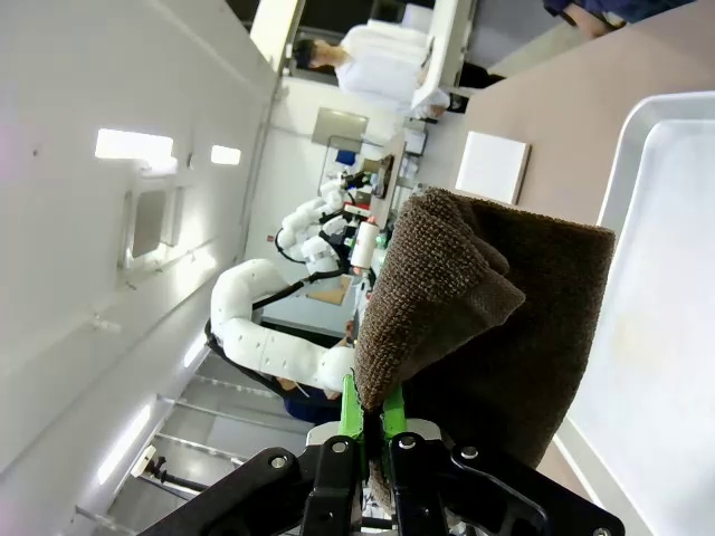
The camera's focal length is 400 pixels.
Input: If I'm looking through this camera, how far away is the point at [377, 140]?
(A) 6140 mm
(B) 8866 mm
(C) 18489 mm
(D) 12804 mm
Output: A
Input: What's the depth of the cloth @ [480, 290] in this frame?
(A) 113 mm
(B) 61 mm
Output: A
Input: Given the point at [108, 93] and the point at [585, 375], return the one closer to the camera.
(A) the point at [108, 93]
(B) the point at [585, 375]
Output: B
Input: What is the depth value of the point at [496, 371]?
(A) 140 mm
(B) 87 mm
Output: A
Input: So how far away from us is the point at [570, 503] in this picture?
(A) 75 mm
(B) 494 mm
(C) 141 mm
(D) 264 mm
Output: A
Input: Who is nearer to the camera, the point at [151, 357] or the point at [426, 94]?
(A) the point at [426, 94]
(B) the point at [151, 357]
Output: A
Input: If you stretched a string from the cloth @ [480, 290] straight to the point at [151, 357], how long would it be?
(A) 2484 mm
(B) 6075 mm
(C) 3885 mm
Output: C
